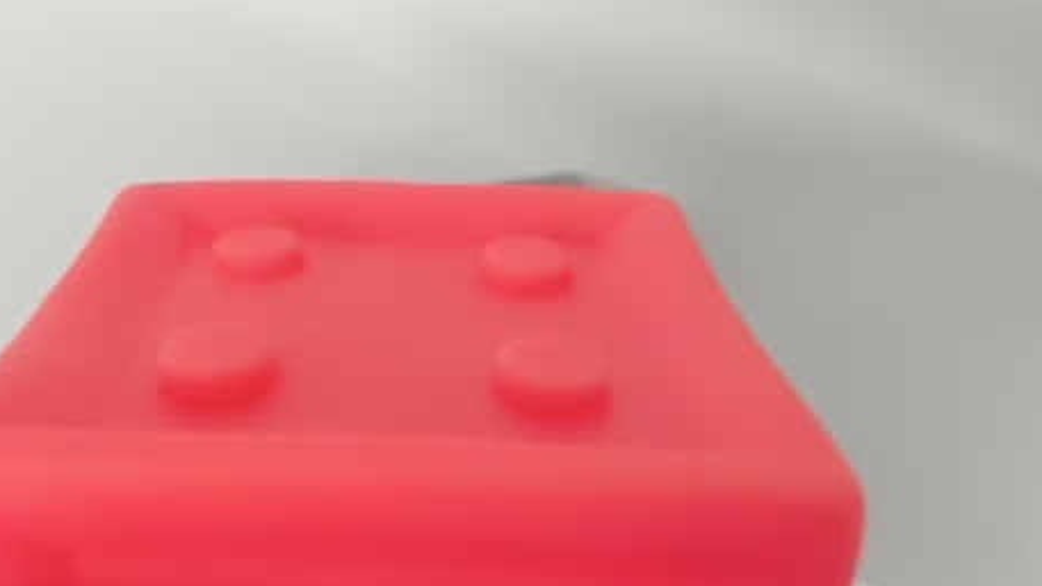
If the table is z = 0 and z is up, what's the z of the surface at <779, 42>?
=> 0.0 centimetres
